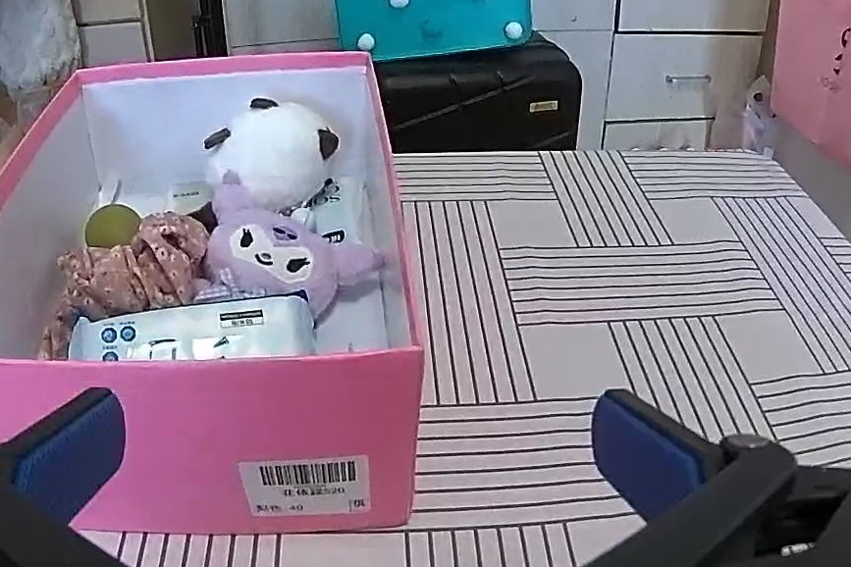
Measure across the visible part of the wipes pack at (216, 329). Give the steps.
Actual size ≈ 12.6 cm
Opposite edges: (72, 335), (314, 325)
Size in pixels = √((314 − 72)² + (335 − 325)²) = 242 px
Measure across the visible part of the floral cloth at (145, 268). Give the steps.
Actual size ≈ 9.4 cm
Opposite edges: (52, 310), (207, 242)
Size in pixels = √((207 − 52)² + (310 − 242)²) = 169 px
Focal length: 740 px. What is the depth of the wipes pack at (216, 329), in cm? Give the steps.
Depth = focal length × actual size / size in pixels = 740 × 12.6 / 242 = 38.5 cm
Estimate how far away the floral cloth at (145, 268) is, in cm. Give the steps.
Depth = focal length × actual size / size in pixels = 740 × 9.4 / 169 = 41.2 cm
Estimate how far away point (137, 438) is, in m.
0.260
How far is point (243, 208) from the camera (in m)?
0.428
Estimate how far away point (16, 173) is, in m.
0.373
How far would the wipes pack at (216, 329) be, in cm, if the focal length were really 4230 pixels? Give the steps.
Depth = focal length × actual size / size in pixels = 4230 × 12.6 / 242 = 220.2 cm
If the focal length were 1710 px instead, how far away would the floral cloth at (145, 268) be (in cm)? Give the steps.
Depth = focal length × actual size / size in pixels = 1710 × 9.4 / 169 = 95.1 cm
